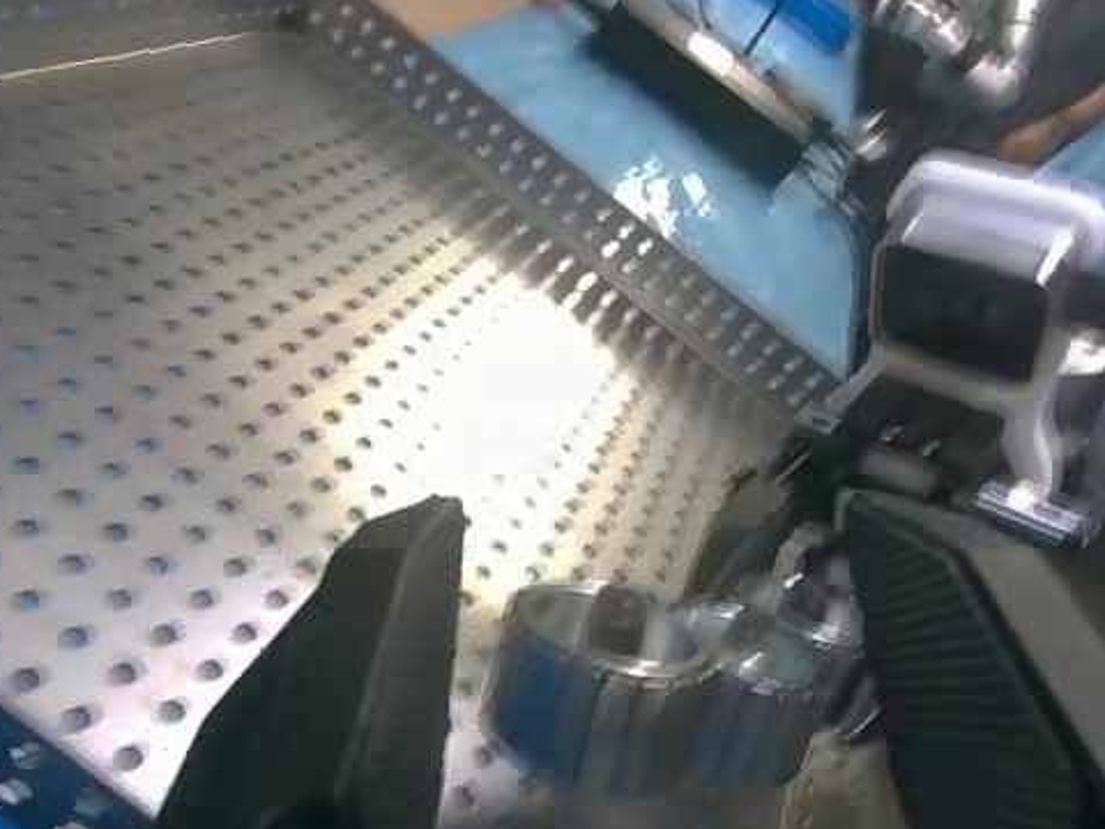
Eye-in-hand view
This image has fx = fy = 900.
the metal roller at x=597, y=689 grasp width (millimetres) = 37
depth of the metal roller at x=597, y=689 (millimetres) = 145
